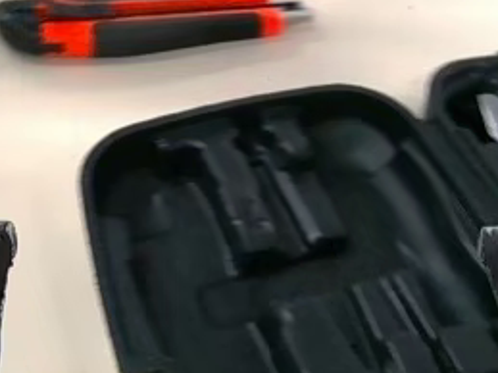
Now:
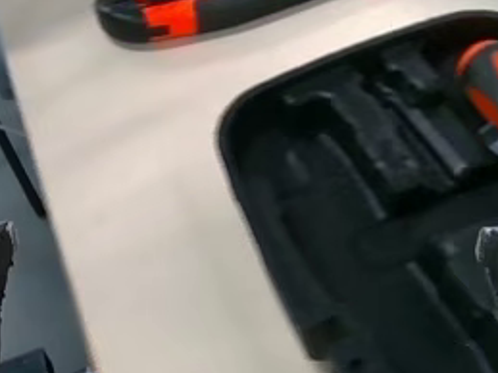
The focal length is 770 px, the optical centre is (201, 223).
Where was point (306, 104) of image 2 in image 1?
[177, 151]
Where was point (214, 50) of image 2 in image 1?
[104, 77]
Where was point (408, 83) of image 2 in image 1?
[279, 146]
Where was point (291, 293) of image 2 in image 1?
[123, 338]
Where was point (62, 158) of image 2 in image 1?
out of view
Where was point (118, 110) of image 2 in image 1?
out of view
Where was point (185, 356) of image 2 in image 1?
out of view
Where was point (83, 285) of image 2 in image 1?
out of view
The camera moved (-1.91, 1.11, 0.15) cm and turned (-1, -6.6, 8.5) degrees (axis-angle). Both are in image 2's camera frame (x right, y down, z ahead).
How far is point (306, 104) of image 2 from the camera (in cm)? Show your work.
In image 1: (177, 151)
Lens distortion: small
Without the rotation = (177, 151) rotated by (1, 6.6, -8.5) degrees = (254, 135)
Shift in x = 254 - 306 = -52 px
Pixels from centre = 254 - 201 = 53 px
Depth = (focal length · move right - pixels from centre · move ahead) / shift = (770 · (-1.91) - 53 · 0.15) / (-52) = (-1470.7 - 7.95) / (-52) = -1478.65 / (-52) = 28.4 cm
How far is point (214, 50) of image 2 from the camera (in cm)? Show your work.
In image 1: (104, 77)
Lens distortion: small
Without the rotation = (104, 77) rotated by (1, 6.6, -8.5) degrees = (171, 74)
Shift in x = 171 - 214 = -43 px
Pixels from centre = 171 - 201 = -30 px
Depth = (focal length · move right - pixels from centre · move ahead) / shift = (770 · (-1.91) - (-30) · 0.15) / (-43) = (-1470.7 - (-4.5)) / (-43) = -1466.2 / (-43) = 34.1 cm
